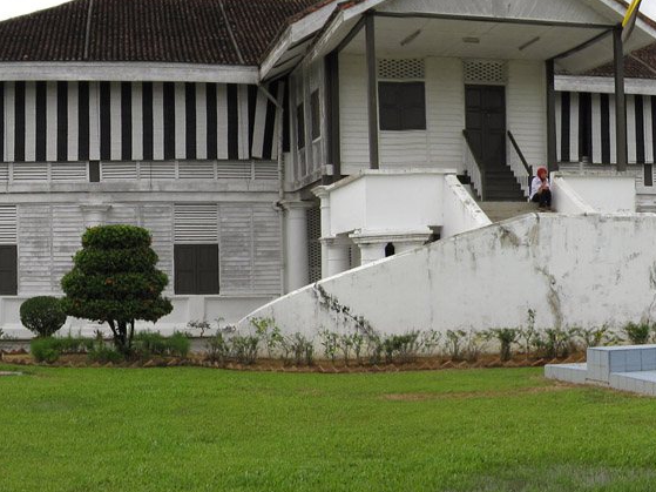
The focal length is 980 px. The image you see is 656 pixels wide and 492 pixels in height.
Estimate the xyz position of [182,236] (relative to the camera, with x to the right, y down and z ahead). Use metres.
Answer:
(-3.54, -0.24, 24.27)

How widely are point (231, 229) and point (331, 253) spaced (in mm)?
4995

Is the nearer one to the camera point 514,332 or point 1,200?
point 514,332

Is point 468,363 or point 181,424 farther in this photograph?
point 468,363

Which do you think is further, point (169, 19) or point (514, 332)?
point (169, 19)

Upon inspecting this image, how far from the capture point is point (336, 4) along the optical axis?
1892 centimetres

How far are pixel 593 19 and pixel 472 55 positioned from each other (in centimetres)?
327

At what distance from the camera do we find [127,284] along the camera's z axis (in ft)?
53.2

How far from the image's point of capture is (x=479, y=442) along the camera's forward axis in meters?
7.85

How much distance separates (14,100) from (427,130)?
9.97m

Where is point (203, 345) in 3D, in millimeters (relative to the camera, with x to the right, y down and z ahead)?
(-2519, 2024, 20250)

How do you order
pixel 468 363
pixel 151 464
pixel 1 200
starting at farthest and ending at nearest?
pixel 1 200 → pixel 468 363 → pixel 151 464

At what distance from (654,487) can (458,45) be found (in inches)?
641

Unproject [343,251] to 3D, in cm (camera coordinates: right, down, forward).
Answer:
(32, 12, 2016)

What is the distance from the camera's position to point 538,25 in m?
19.5

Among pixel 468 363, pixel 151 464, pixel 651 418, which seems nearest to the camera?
pixel 151 464

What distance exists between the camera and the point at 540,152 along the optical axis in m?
22.7

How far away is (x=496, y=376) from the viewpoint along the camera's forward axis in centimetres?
1305

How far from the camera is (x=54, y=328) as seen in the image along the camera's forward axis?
781 inches

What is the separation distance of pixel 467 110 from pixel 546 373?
1067cm

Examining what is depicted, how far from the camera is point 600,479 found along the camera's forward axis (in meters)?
6.30

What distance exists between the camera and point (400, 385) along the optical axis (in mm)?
12308

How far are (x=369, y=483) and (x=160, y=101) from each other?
745 inches
